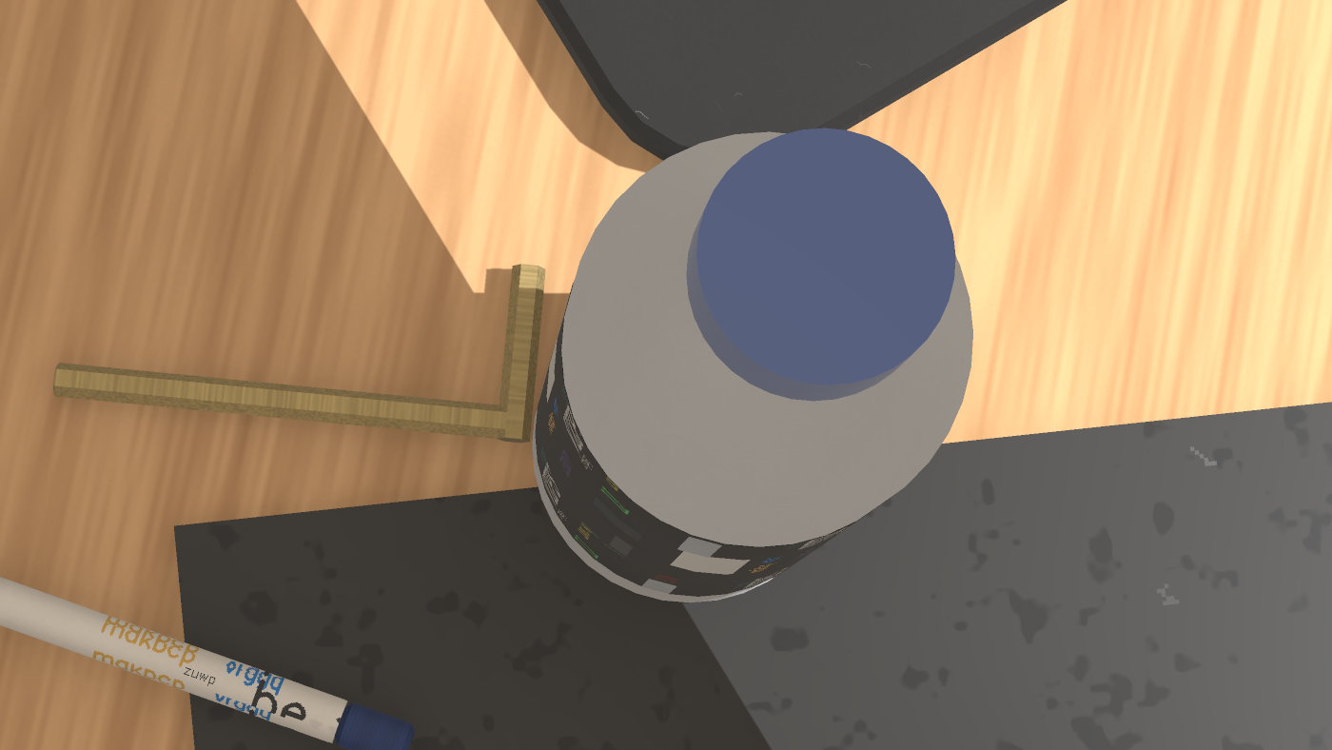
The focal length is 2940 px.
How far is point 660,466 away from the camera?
37.9 centimetres

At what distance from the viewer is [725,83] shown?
511 millimetres

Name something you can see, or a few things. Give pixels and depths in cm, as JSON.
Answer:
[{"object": "bottle", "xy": [751, 361], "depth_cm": 33.6}]

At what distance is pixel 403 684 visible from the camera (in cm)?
49.8

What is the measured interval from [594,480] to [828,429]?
6.3 centimetres

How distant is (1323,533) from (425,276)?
163mm

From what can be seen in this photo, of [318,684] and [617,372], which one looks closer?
[617,372]

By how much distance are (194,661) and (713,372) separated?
0.163 m

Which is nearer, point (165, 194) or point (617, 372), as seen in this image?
point (617, 372)

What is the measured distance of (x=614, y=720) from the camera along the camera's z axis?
1.641 ft

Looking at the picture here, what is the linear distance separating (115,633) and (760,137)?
161 millimetres

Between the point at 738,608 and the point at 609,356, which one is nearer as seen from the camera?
the point at 609,356

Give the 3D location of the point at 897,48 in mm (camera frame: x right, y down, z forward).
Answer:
(41, -57, 515)

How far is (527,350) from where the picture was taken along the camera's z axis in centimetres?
50.6

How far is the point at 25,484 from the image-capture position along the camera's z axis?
500mm

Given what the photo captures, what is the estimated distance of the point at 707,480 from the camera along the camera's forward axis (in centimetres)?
37.6

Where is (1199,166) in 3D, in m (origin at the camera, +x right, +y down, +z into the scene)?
(0.095, -0.037, 0.526)

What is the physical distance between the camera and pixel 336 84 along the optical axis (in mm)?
515
